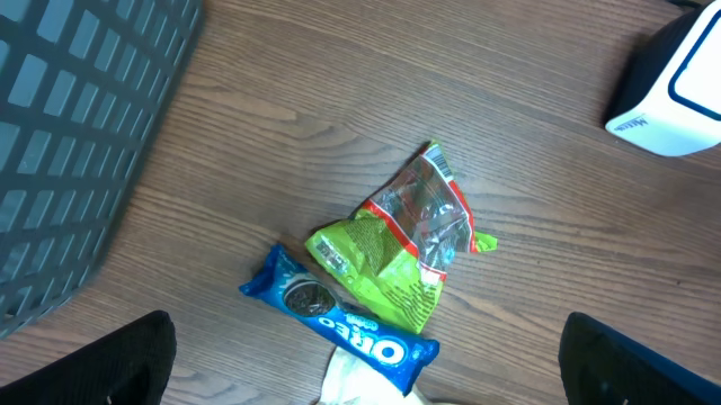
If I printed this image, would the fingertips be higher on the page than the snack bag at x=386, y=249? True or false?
false
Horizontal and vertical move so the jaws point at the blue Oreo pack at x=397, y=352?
3.3 centimeters to the right, 20.4 centimeters down
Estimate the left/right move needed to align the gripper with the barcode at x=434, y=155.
7.0 centimeters to the right
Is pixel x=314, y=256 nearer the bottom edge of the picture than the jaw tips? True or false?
false
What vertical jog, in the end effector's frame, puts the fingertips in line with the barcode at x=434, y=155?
4.3 centimeters down
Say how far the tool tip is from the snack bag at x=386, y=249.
about 25.2 centimeters
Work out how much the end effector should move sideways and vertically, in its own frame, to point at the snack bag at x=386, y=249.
2.4 centimeters to the right, 11.9 centimeters down
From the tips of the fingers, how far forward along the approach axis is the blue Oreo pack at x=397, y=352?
about 17.5 centimeters
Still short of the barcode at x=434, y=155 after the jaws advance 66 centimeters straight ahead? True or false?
false
